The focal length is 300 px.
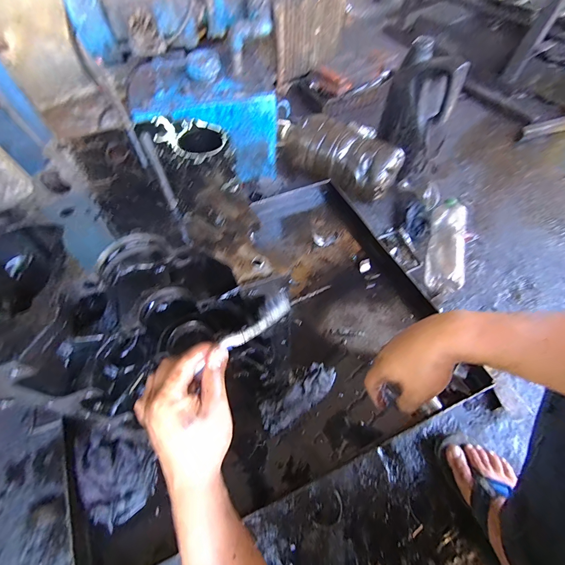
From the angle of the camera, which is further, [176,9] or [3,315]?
[176,9]

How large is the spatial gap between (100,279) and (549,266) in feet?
3.52

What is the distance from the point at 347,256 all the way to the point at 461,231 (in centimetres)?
31.5

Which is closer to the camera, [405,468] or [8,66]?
[405,468]

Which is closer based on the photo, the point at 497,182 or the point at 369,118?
the point at 497,182

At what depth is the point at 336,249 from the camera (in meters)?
0.85

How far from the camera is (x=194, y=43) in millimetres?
778

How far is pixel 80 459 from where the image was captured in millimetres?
559

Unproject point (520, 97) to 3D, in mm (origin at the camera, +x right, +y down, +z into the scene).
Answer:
(1012, -790, 1283)

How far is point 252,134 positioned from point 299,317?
0.51 meters

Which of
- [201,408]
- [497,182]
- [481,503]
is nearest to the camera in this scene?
[201,408]

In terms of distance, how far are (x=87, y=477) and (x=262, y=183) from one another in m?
0.82

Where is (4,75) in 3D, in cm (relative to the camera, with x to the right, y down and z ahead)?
(-68.5, -51.0, 74.3)

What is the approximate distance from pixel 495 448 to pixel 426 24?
1830mm

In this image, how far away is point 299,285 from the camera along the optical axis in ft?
2.58

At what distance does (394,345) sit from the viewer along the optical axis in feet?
1.10

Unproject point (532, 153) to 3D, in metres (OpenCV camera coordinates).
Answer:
(0.921, -0.475, 1.112)

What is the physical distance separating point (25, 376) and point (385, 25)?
79.31 inches

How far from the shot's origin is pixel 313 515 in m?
0.55

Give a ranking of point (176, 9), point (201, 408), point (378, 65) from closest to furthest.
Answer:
point (201, 408) → point (176, 9) → point (378, 65)

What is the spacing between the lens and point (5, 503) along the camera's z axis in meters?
0.55

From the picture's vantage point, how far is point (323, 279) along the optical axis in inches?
31.64

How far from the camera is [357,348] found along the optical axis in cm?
70.1
